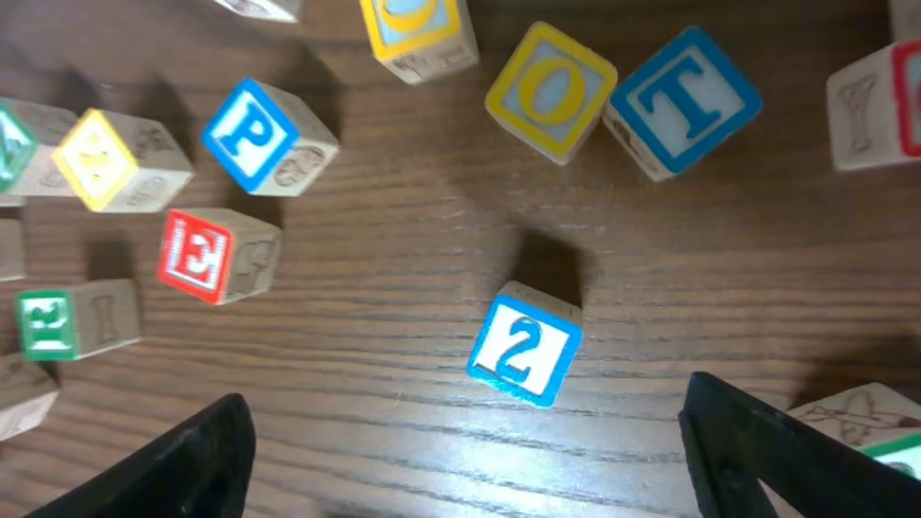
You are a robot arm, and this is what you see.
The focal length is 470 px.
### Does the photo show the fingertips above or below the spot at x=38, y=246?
Below.

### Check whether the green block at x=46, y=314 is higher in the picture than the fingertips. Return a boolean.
True.

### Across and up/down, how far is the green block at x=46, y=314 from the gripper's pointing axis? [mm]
Left 172 mm, down 31 mm.

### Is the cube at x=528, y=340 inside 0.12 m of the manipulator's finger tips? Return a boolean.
True

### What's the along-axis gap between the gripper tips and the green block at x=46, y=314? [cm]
About 9.3 cm.

